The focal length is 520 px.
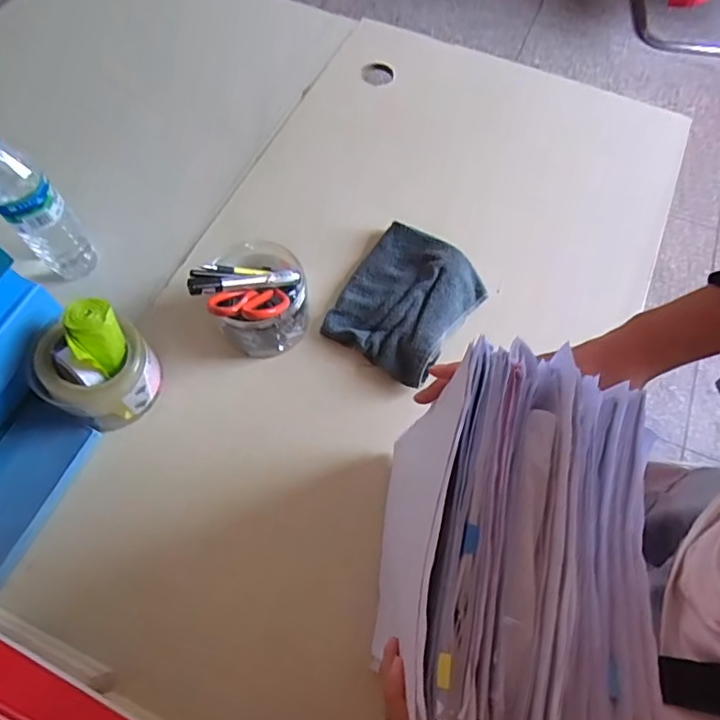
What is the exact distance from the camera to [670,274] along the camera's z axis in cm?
172.1

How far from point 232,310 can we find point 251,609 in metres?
0.314

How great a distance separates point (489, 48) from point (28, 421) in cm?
246.9

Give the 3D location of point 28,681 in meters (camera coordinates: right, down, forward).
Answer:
(-0.206, 0.200, 0.323)

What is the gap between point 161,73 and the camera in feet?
3.520

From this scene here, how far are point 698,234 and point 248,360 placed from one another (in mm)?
1806

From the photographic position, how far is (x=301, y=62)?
104.9 centimetres

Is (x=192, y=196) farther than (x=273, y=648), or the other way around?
(x=192, y=196)

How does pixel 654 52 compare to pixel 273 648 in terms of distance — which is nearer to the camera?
pixel 273 648

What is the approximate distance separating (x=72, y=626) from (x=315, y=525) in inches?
10.22

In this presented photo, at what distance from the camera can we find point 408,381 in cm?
63.3

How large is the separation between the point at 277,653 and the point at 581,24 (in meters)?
2.803

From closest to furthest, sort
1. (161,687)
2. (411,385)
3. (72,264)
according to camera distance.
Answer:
(161,687), (411,385), (72,264)

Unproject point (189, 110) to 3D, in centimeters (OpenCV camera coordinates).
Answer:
(-36.5, -53.5, 111.9)

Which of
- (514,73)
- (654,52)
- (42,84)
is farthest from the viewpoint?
(654,52)

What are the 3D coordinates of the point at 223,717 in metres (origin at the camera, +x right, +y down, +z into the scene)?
(-0.128, 0.336, 0.489)

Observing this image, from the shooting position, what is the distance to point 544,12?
2.365 meters

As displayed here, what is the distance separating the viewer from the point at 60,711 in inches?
12.44

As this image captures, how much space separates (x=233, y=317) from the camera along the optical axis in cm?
57.2

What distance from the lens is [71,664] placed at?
19.22 inches

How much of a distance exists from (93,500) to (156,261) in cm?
83.9

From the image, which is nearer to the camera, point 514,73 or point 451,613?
point 451,613

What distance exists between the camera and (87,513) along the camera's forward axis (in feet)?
1.862
